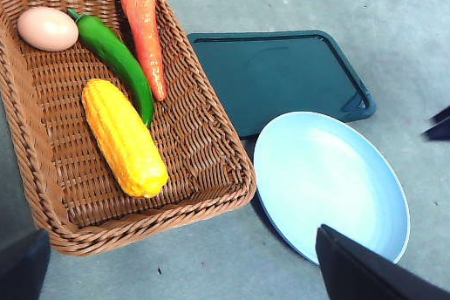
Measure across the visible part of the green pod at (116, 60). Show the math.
Actual span ≈ 13.5 cm
Edges: (81, 14), (154, 109)
Span in the image = √((154 - 81)² + (109 - 14)²) = 120 px
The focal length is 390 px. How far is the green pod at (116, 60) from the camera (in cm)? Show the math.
Depth = focal length × actual span / span in the image = 390 × 13.5 / 120 = 43.9 cm
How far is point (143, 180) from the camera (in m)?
0.335
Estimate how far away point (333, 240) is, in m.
0.108
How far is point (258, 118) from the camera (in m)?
0.494
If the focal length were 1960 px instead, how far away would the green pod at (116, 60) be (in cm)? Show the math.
Depth = focal length × actual span / span in the image = 1960 × 13.5 / 120 = 220.5 cm
